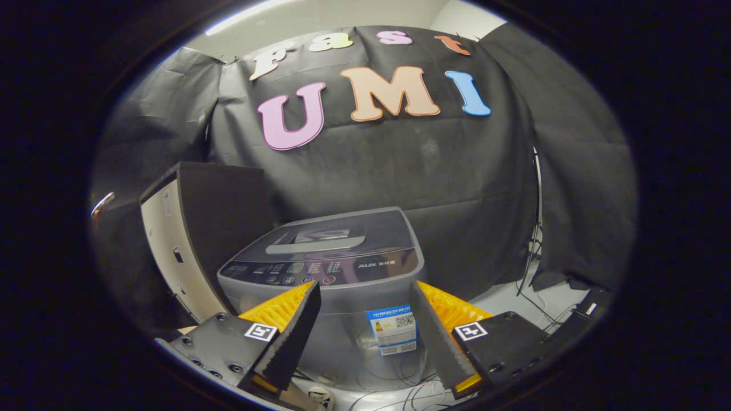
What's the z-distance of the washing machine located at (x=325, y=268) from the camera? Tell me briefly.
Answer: Along the camera's viewing axis, the washing machine located at (x=325, y=268) is 228 mm out.
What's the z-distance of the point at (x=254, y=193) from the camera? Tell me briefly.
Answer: Along the camera's viewing axis, the point at (x=254, y=193) is 449 mm out.
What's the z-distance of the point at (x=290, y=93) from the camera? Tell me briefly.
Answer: Along the camera's viewing axis, the point at (x=290, y=93) is 560 mm out.
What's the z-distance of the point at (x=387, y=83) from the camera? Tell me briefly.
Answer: Along the camera's viewing axis, the point at (x=387, y=83) is 536 mm out.
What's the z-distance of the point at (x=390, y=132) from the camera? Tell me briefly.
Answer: Along the camera's viewing axis, the point at (x=390, y=132) is 599 mm out.
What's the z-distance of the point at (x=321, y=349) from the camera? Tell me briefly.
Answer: Along the camera's viewing axis, the point at (x=321, y=349) is 201 mm out.
